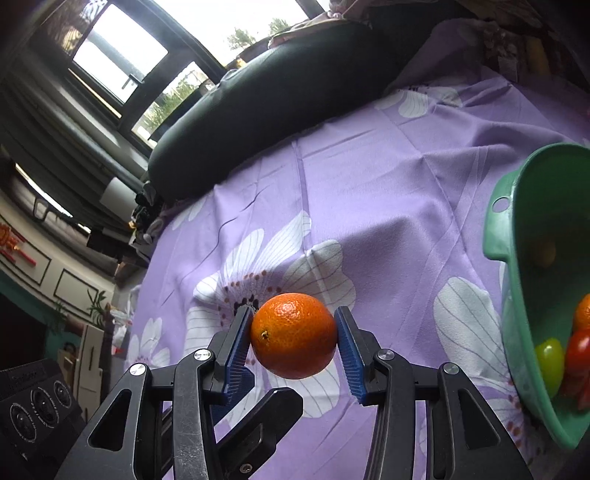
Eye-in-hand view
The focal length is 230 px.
less depth (pixel 206,267 vs pixel 253,92) - pixel 206,267
depth reading for pixel 189,128 - 491 millimeters
pixel 378,380 distance from viewpoint - 67 millimeters
pixel 160,195 z distance from camera - 634 millimeters
distance to pixel 163,102 minus distance to pixel 269,138 - 476 millimeters
3D distance between pixel 160,195 and pixel 253,92 - 445 millimeters
